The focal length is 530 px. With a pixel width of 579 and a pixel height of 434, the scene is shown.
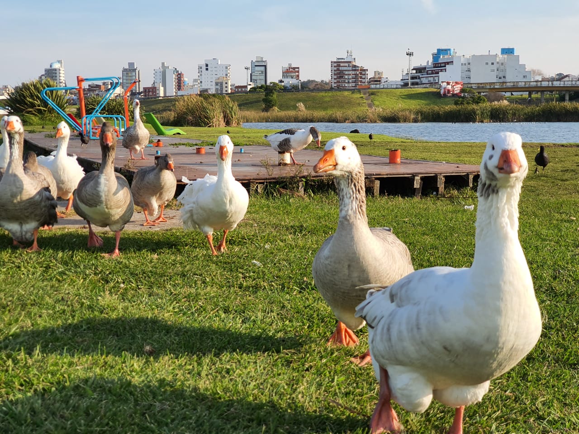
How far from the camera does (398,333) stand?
2.69m

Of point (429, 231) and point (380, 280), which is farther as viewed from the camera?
point (429, 231)

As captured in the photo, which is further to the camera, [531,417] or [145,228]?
[145,228]

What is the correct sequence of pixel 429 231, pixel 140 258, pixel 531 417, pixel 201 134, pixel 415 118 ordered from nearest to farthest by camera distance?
pixel 531 417
pixel 140 258
pixel 429 231
pixel 201 134
pixel 415 118

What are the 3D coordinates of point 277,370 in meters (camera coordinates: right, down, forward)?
(-0.08, 1.08, 3.69)

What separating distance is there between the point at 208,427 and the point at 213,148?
1394cm

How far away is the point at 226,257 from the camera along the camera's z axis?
6.12 metres

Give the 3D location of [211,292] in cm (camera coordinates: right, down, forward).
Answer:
(-75, 73, 505)

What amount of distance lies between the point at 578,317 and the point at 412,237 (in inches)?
106

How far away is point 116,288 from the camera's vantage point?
5109 millimetres

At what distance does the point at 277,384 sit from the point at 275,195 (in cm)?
638

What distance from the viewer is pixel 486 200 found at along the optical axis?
2504 millimetres

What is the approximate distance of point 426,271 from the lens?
2.90m

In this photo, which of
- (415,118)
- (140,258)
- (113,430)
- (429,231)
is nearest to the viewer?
(113,430)

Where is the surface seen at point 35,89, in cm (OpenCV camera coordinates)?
(-1460, -731, 3019)

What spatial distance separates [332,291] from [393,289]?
0.87 metres

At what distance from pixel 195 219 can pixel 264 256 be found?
103cm

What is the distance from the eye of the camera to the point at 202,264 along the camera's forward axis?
589 cm

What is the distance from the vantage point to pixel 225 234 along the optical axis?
6688mm

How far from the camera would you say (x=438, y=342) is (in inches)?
99.3

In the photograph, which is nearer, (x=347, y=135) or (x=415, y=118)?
(x=347, y=135)

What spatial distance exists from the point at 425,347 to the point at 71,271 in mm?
4136

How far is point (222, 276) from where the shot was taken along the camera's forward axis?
18.0 feet
